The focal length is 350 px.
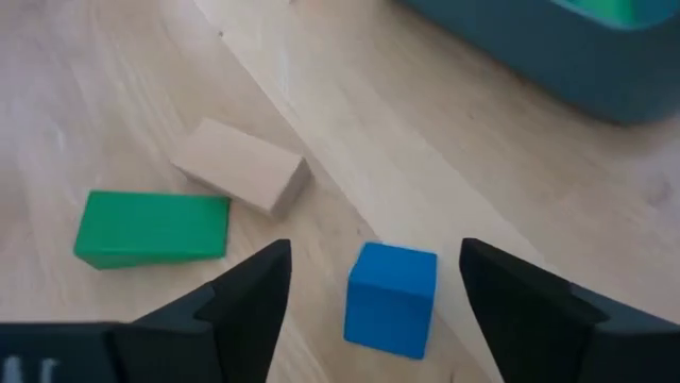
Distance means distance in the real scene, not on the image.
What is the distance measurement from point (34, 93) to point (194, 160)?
0.15 metres

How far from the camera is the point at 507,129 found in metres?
0.16

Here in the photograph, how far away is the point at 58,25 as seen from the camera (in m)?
0.25

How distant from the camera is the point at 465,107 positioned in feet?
0.55

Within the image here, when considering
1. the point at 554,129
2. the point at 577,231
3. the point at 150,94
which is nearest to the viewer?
the point at 577,231

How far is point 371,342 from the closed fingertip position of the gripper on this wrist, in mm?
37

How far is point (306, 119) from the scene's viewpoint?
178 mm

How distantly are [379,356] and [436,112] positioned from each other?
0.11 m

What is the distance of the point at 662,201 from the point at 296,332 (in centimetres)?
15.3

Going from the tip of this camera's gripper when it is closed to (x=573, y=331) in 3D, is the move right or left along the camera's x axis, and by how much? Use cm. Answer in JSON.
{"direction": "right", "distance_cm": 3.0}

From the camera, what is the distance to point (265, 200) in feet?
0.48

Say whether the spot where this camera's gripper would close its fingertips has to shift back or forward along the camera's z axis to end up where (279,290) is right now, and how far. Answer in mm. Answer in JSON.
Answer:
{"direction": "back", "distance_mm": 18}

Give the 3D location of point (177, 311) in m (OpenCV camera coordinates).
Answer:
(-0.029, 0.021, 0.061)

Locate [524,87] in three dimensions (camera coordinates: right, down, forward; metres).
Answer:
(0.089, -0.051, 0.166)

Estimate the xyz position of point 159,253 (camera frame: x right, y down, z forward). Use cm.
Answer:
(-7.8, 2.6, 14.6)

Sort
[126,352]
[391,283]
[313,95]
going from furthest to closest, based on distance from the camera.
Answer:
[313,95], [391,283], [126,352]

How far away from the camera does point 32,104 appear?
216 millimetres

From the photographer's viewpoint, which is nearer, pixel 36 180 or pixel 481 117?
pixel 481 117

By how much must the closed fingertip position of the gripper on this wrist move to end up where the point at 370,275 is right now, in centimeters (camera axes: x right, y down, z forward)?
(-0.1, 0.9, 0.7)

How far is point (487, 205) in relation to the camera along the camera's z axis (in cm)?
14.4

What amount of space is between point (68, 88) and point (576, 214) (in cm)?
29.1

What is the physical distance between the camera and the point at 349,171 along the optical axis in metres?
0.16

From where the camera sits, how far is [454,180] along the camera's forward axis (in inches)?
5.97

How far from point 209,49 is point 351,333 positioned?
7.34 inches

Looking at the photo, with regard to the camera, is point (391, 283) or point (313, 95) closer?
point (391, 283)

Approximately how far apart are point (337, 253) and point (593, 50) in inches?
4.81

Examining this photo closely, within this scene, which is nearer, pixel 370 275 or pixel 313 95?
pixel 370 275
